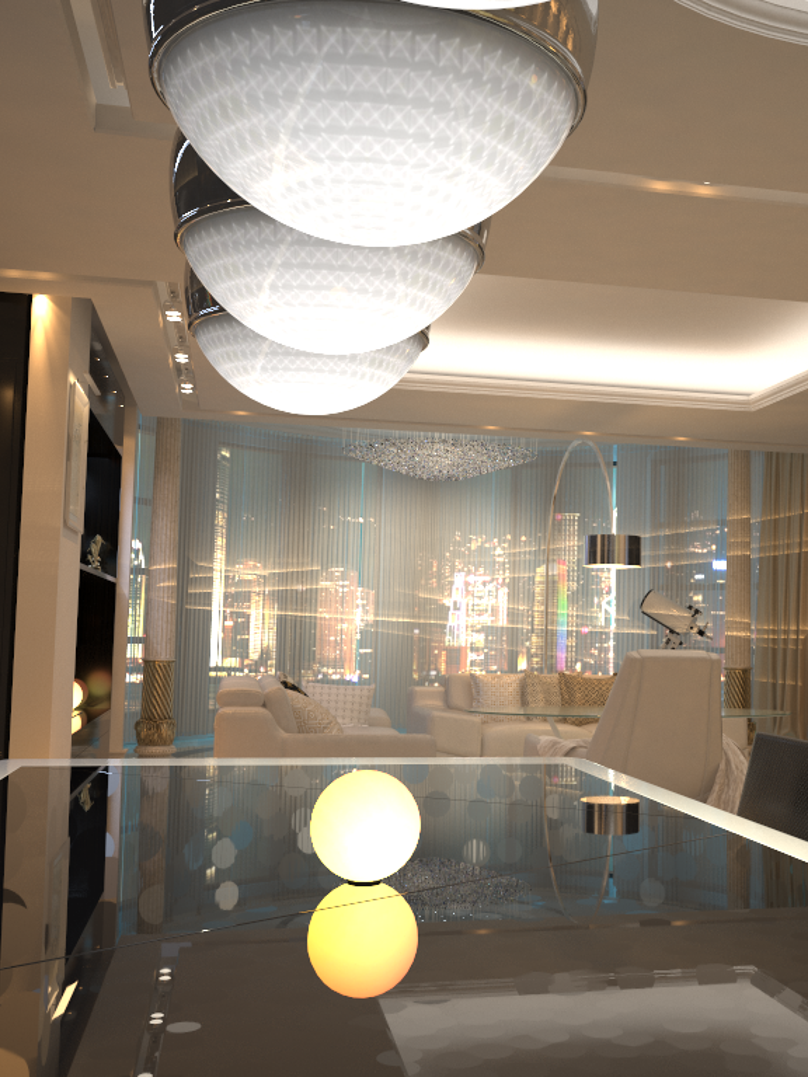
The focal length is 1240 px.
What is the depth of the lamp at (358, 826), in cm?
143.2
